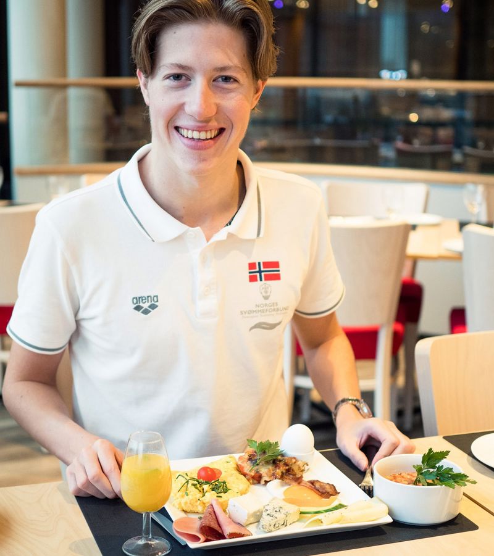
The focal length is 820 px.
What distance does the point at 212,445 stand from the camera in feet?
5.18

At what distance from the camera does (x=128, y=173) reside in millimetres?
1566

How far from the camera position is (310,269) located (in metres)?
1.71

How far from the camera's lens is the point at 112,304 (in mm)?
1490

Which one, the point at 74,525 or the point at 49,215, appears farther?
the point at 49,215

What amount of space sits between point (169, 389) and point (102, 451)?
293 millimetres

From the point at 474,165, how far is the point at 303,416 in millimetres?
2510

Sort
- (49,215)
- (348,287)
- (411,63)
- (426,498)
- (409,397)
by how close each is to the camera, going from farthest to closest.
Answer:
(411,63) → (409,397) → (348,287) → (49,215) → (426,498)

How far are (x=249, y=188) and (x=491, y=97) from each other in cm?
406

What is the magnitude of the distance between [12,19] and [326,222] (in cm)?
467

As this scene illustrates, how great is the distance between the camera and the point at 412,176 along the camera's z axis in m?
5.46

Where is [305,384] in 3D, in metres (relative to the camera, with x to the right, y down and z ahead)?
(0.23, 0.41, 3.17)

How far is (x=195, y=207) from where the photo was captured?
5.14 ft

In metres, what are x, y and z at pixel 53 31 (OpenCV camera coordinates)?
(-1.35, -1.72, 5.73)

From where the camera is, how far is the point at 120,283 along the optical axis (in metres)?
1.49

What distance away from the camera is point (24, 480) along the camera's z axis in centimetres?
303

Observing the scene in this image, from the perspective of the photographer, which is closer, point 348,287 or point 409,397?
point 348,287

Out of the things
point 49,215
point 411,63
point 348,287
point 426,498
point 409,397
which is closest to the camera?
point 426,498

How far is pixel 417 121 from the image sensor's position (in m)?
5.53

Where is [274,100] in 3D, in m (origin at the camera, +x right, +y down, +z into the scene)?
(0.19, -1.23, 5.71)

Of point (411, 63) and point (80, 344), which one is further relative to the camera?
point (411, 63)

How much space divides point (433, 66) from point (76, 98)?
260 cm

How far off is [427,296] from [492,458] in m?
3.86
